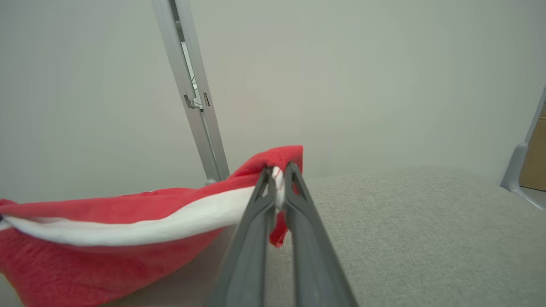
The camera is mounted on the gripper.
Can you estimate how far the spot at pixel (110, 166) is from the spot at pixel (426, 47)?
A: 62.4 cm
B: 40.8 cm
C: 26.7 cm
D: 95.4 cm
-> D
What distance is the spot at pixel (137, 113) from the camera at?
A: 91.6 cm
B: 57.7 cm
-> B
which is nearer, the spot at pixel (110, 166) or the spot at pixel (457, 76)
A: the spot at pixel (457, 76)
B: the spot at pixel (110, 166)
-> A
